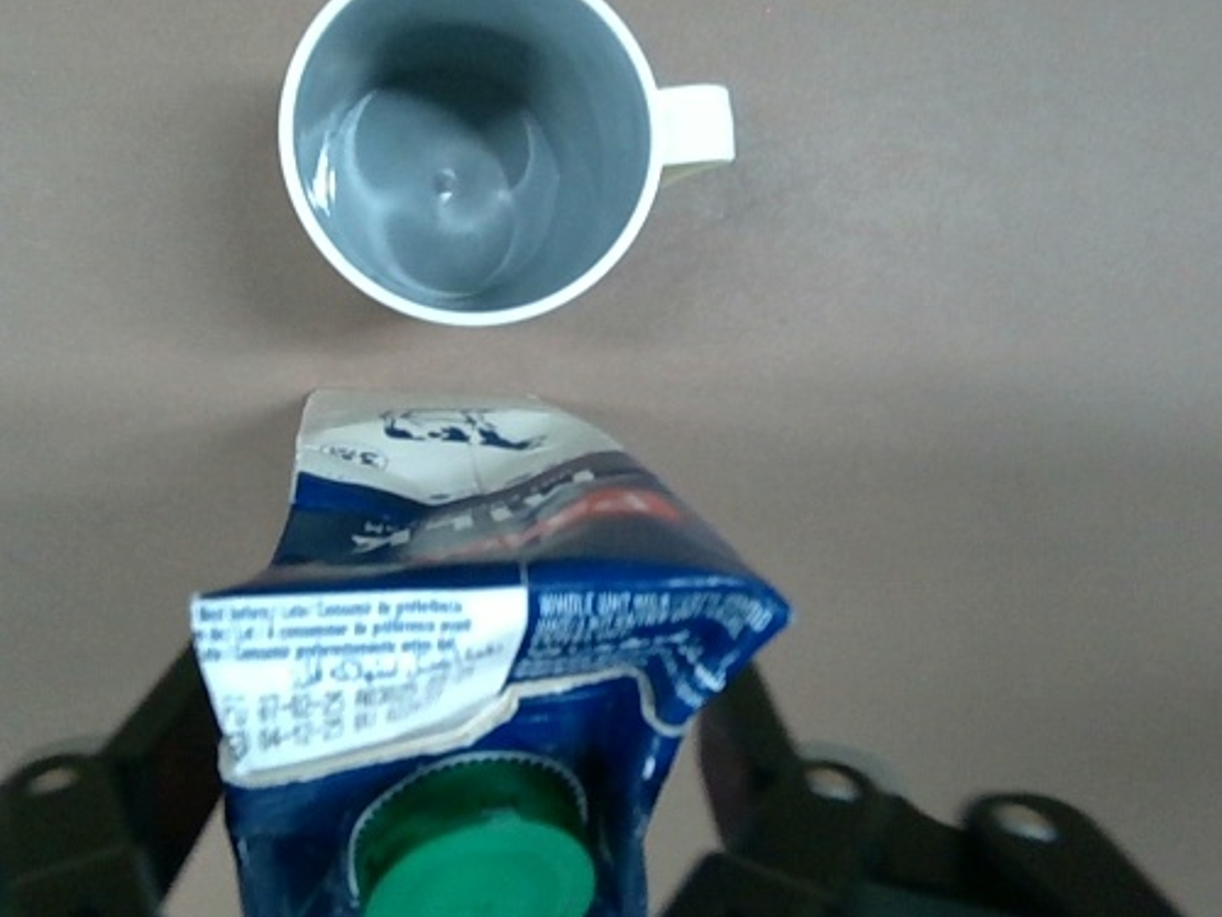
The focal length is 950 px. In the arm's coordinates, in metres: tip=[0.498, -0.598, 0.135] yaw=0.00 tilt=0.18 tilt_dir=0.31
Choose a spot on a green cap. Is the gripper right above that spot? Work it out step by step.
Green cap: at (475, 844)
Spot straight below the gripper: (468, 713)
Gap right in the image ≈ -0.005 m
Gap up in the image ≈ 0.005 m (as if seen from straight overhead; perspective puts the point's pixel below the landing spot)
Image right, in the arm's axes = (cos(yaw), sin(yaw)) = (cos(0.00), sin(0.00)) = (1.000, 0.000)
Image up, in the arm's axes = (-sin(yaw), cos(yaw)) = (0.000, 1.000)
Move = gap right * image right + gap up * image up = -0.005 * (1.000, 0.000) + 0.005 * (0.000, 1.000) = (-0.005, 0.005) m
Goal = tip + move = (0.498, -0.598) + (-0.005, 0.005) = (0.493, -0.593) m
Distance to move = sqrt((-0.005)^2 + 0.005^2) = 0.007 m
Lined up (within 0.02 m)? 0.007 < 0.02, so yes
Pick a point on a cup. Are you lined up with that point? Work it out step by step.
Cup: at (485, 138)
Spot straight below the gripper: (468, 713)
Gap right in the image ≈ 0.021 m
Gap up in the image ≈ 0.123 m
Image right, in the arm's axes = (cos(yaw), sin(yaw)) = (cos(0.00), sin(0.00)) = (1.000, 0.000)
Image up, in the arm's axes = (-sin(yaw), cos(yaw)) = (0.000, 1.000)
Move = gap right * image right + gap up * image up = 0.021 * (1.000, 0.000) + 0.123 * (0.000, 1.000) = (0.021, 0.123) m
Goal = tip + move = (0.498, -0.598) + (0.021, 0.123) = (0.519, -0.475) m
Distance to move = sqrt(0.021^2 + 0.123^2) = 0.125 m
Lined up (within 0.02 m)? 0.125 >= 0.02, so no
